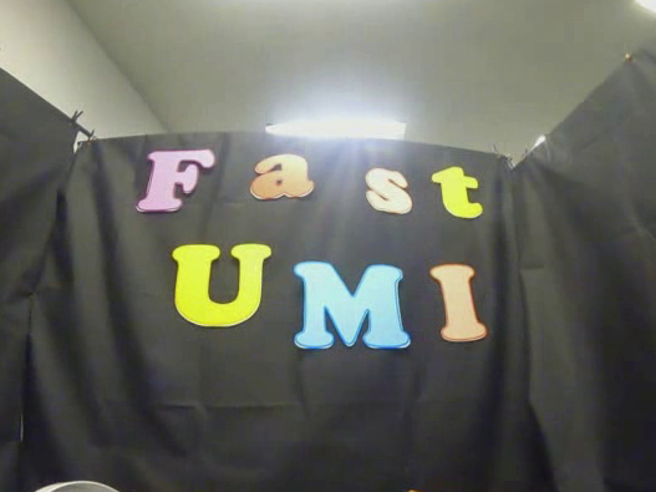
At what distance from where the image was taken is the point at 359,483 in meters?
0.937

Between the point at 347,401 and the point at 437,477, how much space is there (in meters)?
0.382

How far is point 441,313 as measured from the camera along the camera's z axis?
1243mm

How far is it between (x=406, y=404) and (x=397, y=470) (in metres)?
0.224

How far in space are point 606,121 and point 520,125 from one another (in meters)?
2.181

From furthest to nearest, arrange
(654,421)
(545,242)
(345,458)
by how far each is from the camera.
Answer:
1. (545,242)
2. (345,458)
3. (654,421)

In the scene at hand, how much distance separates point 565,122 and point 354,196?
2.799 feet

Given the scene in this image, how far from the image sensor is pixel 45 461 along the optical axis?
0.817 m

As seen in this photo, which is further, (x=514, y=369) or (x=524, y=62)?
(x=524, y=62)

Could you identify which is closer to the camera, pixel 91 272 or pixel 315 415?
pixel 315 415

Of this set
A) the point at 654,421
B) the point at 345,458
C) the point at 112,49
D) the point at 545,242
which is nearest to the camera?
the point at 654,421

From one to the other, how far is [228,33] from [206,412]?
2.600 metres

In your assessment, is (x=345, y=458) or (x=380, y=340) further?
(x=380, y=340)

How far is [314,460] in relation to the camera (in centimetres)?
96.2

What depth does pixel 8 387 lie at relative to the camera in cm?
85.0

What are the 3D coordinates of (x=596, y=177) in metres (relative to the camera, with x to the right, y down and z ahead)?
(0.799, -0.285, 1.031)

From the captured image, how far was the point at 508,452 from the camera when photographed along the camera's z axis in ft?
3.239

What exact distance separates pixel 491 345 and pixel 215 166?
4.050ft

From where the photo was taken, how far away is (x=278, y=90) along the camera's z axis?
2.891 meters

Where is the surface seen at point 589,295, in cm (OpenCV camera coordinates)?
(72.9, 11.9, 96.8)

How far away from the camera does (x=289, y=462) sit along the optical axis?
951 millimetres

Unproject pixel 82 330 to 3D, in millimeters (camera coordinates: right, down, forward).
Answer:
(-750, 259, 1061)

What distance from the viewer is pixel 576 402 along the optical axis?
0.867 meters
